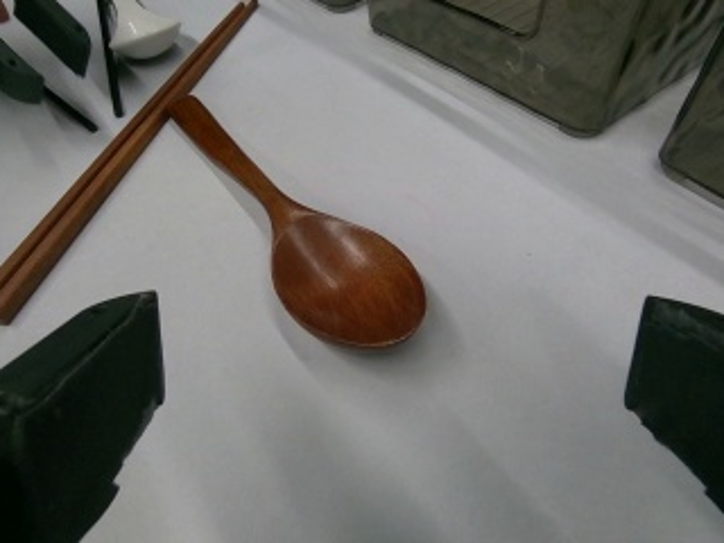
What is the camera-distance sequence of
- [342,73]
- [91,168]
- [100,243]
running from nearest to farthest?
[100,243] → [91,168] → [342,73]

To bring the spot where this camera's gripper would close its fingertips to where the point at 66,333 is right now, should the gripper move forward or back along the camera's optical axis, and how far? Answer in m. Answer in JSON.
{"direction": "back", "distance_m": 0.047}

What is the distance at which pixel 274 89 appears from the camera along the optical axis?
25.2cm

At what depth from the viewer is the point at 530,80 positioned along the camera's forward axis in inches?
8.32

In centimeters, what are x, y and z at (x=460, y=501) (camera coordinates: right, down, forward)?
(2.5, 5.9, 12.6)

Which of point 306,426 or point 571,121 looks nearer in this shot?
point 306,426

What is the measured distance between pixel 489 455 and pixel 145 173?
18.5 centimetres

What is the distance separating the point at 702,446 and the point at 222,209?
0.174m

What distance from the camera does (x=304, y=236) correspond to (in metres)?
0.166

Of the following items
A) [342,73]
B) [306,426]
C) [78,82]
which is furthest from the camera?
[78,82]

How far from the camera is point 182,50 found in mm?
287

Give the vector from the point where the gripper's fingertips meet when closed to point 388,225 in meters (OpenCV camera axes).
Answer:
(0.005, -0.024, 0.074)

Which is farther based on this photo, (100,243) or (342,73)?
(342,73)

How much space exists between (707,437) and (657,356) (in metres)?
0.013

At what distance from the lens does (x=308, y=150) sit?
219 millimetres

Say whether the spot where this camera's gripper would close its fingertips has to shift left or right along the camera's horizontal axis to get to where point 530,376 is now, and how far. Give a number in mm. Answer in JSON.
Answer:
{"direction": "right", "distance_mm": 45}

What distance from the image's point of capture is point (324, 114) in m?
0.235

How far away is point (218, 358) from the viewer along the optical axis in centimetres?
15.8

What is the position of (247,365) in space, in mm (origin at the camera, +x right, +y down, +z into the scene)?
(-37, 30, 155)

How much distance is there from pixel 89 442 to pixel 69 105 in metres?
0.257

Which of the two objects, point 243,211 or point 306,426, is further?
point 243,211

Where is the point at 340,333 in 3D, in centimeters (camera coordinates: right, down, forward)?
(-0.7, 1.9, 14.8)

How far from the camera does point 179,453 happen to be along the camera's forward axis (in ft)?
0.457

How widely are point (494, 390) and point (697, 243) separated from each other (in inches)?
3.60

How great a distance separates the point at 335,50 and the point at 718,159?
0.188 metres

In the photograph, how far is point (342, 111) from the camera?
9.23 inches

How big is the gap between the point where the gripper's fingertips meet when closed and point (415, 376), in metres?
0.045
